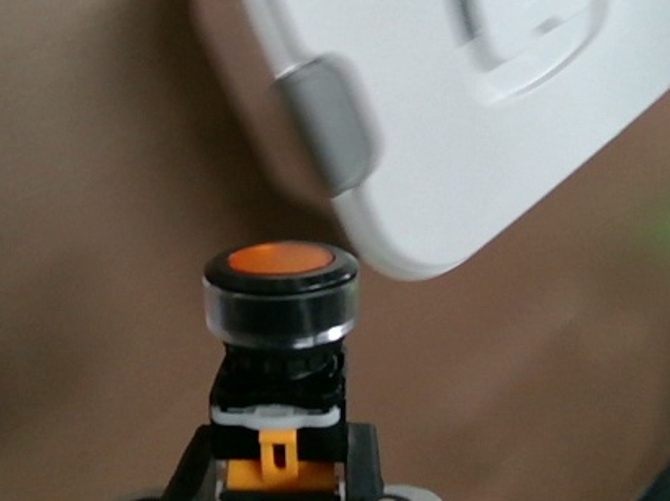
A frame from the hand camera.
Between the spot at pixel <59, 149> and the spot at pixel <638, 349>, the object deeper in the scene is the spot at pixel <638, 349>.
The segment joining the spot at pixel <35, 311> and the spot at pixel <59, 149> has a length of 10.3 centimeters.
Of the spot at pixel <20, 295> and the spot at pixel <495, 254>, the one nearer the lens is the spot at pixel <20, 295>.
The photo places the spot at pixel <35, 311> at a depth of 39.4 centimeters.
